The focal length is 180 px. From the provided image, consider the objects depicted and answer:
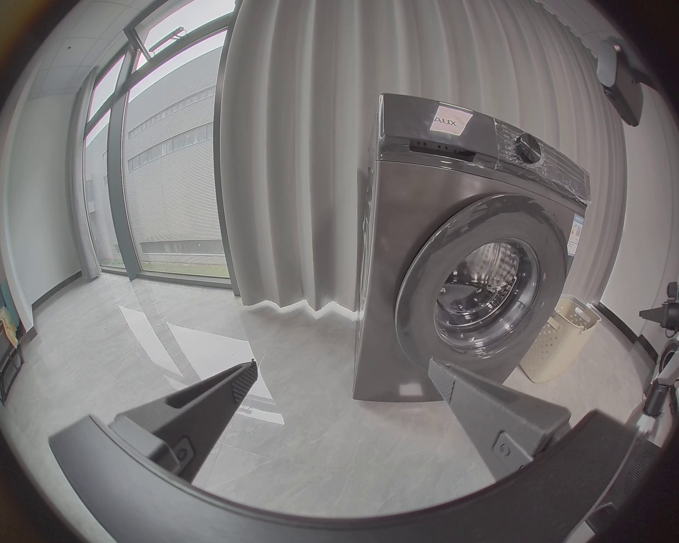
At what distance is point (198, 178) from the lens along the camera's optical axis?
953 mm

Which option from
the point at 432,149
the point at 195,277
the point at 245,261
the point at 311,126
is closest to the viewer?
the point at 432,149

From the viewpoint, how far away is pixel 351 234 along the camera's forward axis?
32.56 inches

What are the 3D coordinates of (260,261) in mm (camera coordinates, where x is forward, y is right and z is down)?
(974, -436, -53)

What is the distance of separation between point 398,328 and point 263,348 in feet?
2.213

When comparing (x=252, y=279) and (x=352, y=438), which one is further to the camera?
(x=252, y=279)

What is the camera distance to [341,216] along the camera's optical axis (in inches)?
32.54

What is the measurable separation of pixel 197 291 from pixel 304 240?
1012mm

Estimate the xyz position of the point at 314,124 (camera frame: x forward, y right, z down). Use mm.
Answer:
(638, -98, -614)

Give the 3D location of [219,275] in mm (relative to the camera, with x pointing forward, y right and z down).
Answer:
(1320, -955, 35)

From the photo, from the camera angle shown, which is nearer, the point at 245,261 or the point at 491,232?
the point at 491,232

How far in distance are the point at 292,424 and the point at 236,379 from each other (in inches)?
23.93

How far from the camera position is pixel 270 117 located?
0.621 meters

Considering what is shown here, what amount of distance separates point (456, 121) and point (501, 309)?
1.665 ft

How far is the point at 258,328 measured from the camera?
0.895 meters

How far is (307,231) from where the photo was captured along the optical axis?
0.843 meters

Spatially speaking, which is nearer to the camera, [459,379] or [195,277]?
[459,379]

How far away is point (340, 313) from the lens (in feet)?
3.428

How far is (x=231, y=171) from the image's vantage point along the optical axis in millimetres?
726

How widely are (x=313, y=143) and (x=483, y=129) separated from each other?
651 millimetres

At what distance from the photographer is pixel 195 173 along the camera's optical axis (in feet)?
3.081

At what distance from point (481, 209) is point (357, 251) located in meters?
0.592

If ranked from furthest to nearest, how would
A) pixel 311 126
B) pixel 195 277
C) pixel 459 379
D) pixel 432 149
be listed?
pixel 195 277, pixel 311 126, pixel 432 149, pixel 459 379
